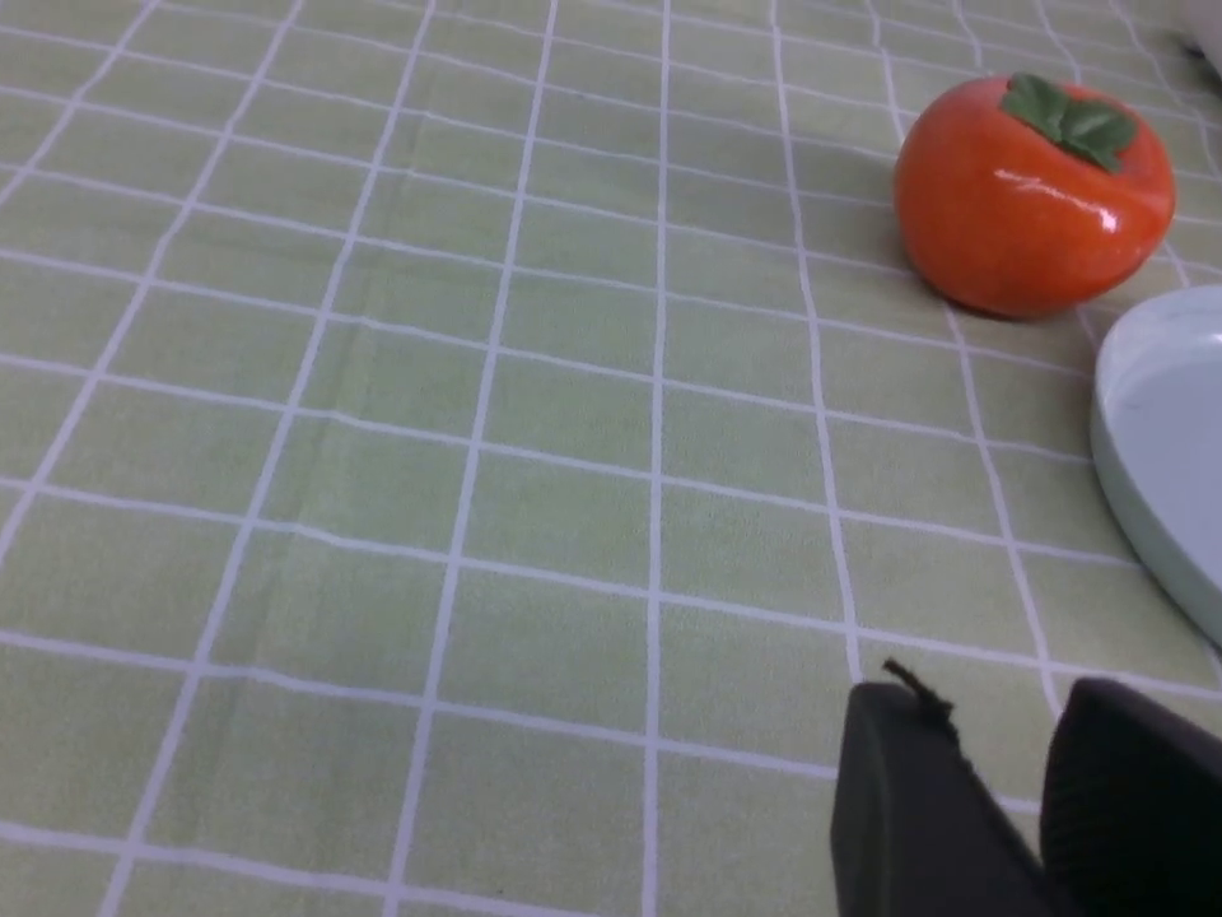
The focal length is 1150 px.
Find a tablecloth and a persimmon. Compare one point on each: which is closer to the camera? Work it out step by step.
Tablecloth: pixel (233, 445), depth ≈ 26.1 cm
Persimmon: pixel (1029, 198), depth ≈ 31.6 cm
Compare the depths: 26.1 < 31.6
Closer to the camera: tablecloth
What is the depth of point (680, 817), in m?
0.21
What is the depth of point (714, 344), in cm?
32.0
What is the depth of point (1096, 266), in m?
0.32
